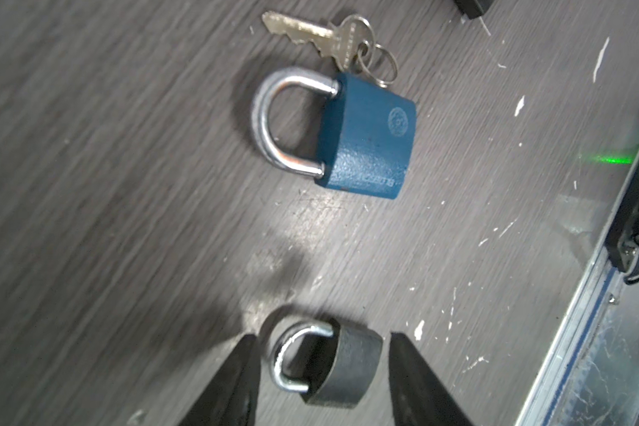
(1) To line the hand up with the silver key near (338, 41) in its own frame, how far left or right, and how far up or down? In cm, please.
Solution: 0.7 centimeters right; 8.7 centimeters up
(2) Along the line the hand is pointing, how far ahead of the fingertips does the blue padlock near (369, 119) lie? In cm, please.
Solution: 3.7 centimeters
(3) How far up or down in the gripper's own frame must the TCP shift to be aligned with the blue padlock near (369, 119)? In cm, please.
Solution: 6.4 centimeters up
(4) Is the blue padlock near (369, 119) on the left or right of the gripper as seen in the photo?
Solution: right
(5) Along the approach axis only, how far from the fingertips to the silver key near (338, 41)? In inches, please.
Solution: 2.0 inches
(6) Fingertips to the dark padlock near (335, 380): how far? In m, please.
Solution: 0.030 meters
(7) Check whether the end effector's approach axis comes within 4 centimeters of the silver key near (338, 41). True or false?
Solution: false
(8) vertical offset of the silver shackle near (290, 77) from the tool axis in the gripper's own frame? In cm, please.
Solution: 7.8 centimeters up
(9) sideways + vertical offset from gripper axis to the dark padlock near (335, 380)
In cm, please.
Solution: 0.7 centimeters right; 2.8 centimeters down
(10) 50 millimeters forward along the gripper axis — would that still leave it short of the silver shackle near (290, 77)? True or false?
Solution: false
